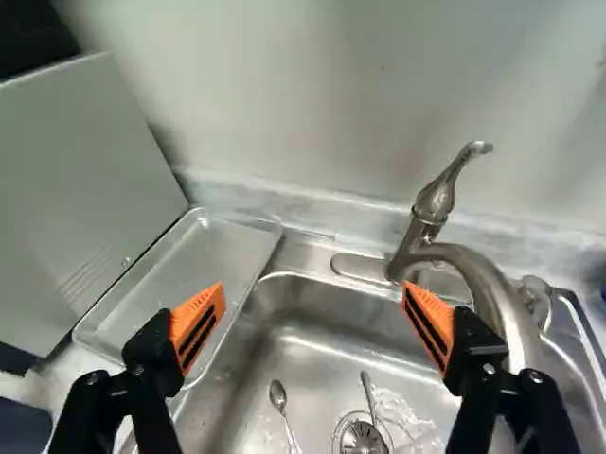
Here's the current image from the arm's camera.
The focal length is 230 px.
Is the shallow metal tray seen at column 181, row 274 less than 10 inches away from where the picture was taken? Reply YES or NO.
NO.
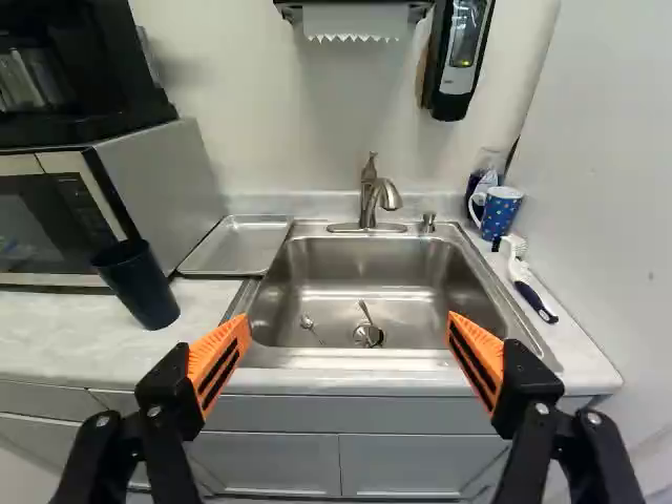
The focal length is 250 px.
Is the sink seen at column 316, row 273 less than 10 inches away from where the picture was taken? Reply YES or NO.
NO.
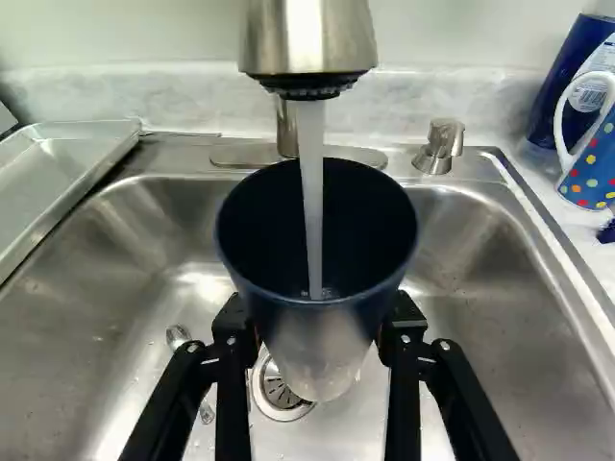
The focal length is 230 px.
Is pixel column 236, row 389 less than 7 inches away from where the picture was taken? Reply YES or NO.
YES.
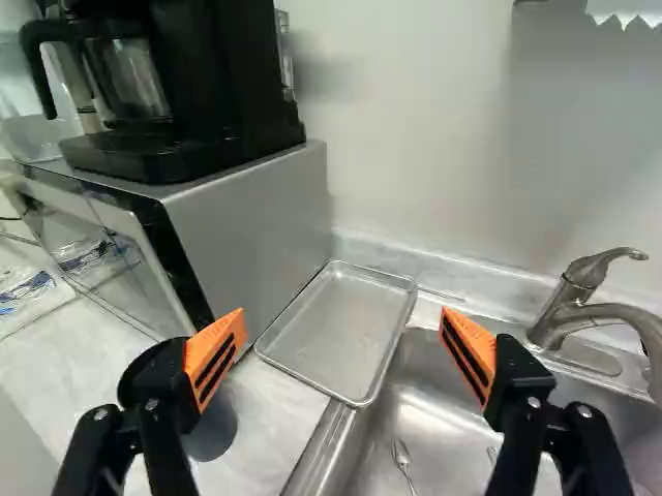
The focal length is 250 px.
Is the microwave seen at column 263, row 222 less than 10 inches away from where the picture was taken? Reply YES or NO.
NO.
